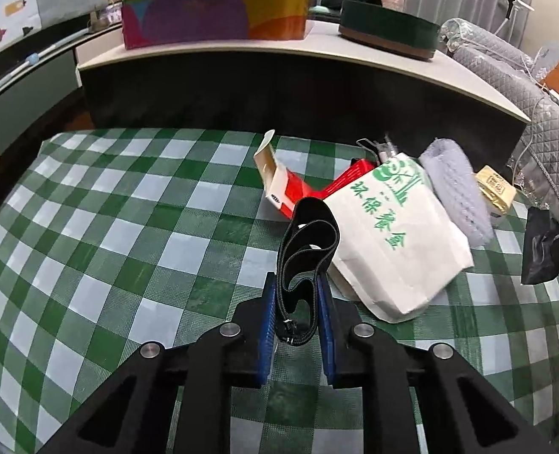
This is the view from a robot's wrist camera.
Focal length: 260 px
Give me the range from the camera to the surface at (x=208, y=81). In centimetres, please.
23.5

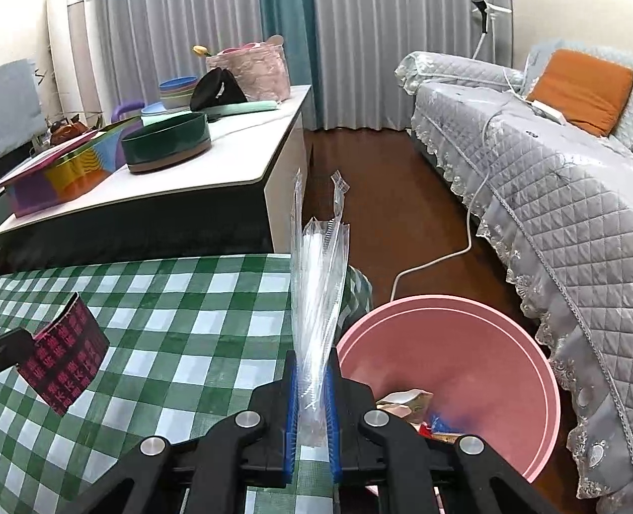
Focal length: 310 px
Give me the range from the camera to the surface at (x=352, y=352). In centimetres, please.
31.7

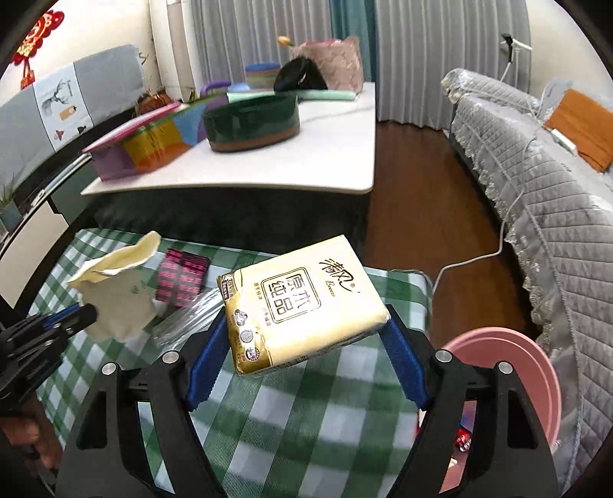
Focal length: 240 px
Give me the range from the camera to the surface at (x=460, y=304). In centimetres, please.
53.4

